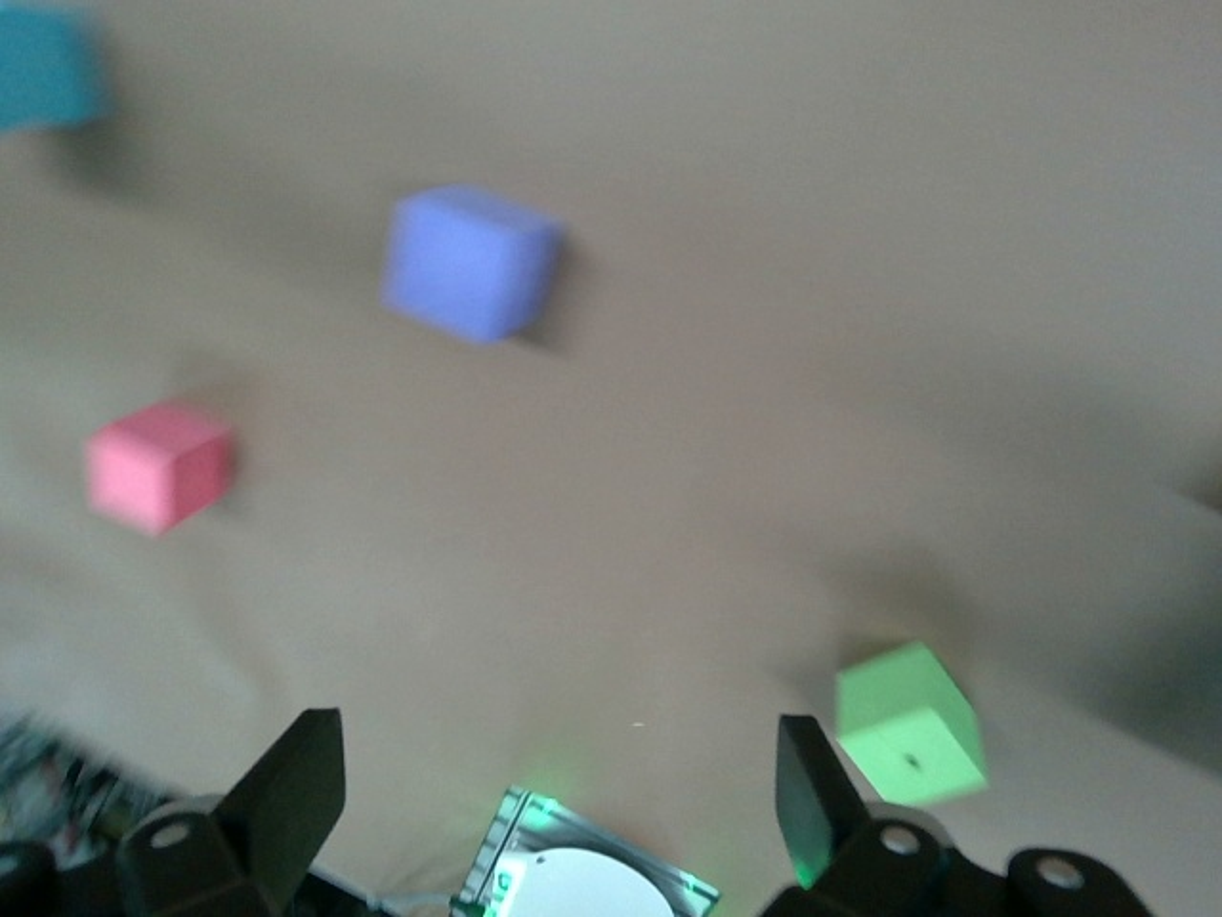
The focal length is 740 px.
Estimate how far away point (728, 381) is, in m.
0.431
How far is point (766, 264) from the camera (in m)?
0.398
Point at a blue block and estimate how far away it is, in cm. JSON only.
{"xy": [48, 56], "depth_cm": 43.3}
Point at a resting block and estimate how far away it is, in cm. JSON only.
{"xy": [472, 253], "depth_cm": 37.7}
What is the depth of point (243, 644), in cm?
65.7
